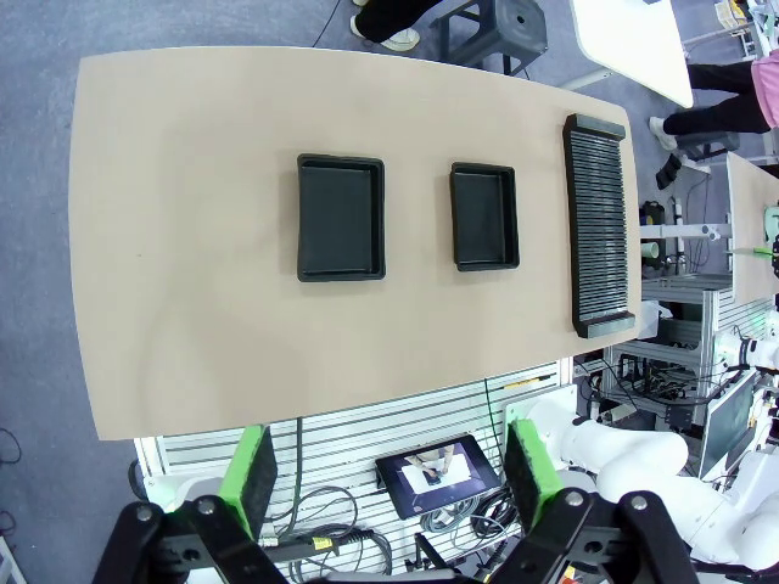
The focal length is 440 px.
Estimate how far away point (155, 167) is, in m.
0.56
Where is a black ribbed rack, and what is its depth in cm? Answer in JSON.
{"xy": [593, 163], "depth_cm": 86.8}
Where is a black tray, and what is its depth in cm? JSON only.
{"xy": [342, 189], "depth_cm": 67.5}
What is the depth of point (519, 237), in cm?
78.7
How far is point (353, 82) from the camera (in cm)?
66.5
